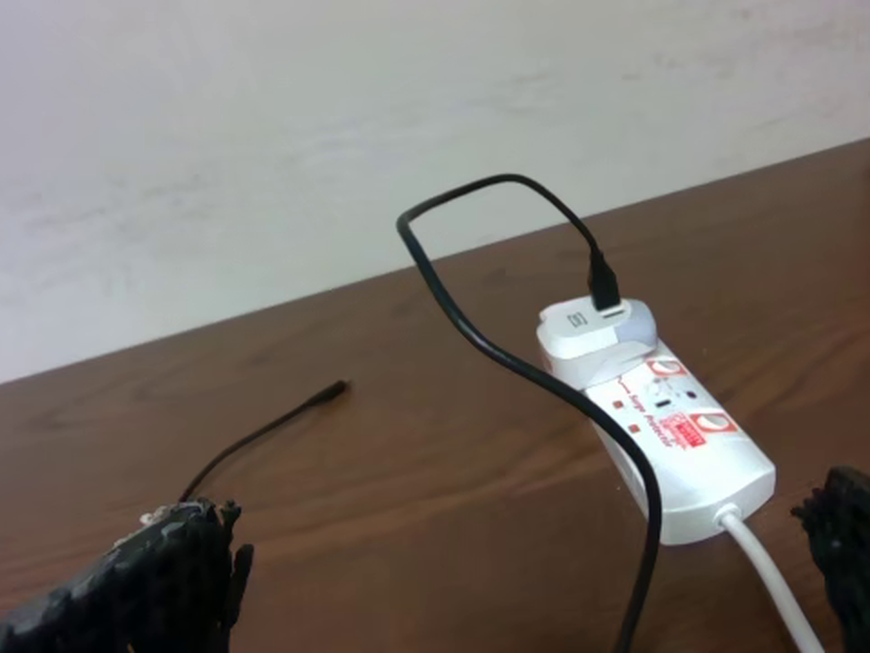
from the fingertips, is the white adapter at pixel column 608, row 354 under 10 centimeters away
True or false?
False.
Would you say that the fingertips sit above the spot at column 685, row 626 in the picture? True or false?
True.
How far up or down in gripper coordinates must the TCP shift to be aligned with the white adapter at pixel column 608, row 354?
8.8 centimeters down.
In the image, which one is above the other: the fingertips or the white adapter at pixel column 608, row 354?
The white adapter at pixel column 608, row 354.
